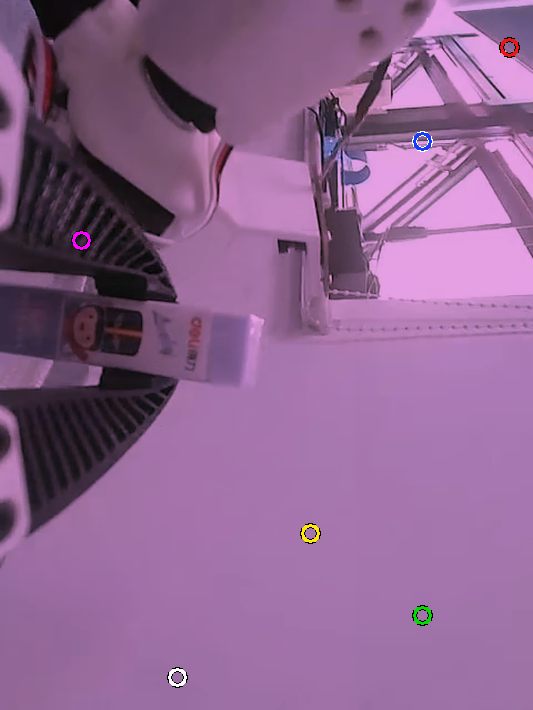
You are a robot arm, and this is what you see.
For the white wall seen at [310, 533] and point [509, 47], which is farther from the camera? Point [509, 47].
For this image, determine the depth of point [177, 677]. 35.0 cm.
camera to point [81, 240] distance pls 9.1 cm.
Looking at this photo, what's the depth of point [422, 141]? 146.4 cm.
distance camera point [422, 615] 36.2 cm.
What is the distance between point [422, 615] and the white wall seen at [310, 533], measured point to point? 10.1 cm.
